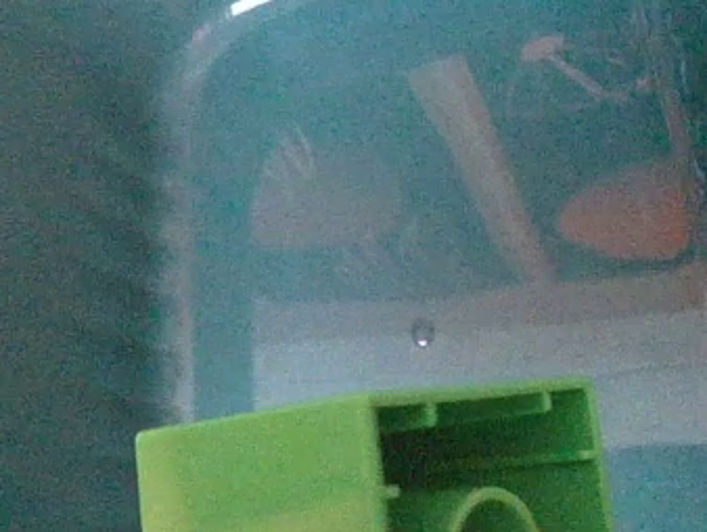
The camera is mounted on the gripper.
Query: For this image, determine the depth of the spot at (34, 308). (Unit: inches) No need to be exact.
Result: 7 inches
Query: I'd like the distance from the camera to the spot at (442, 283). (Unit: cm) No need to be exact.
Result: 20 centimeters
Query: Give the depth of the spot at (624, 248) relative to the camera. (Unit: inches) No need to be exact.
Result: 7 inches
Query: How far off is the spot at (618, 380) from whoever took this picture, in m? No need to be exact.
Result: 0.18 meters
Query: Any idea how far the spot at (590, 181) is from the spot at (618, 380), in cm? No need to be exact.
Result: 5 centimeters
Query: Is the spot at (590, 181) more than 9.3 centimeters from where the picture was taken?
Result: yes
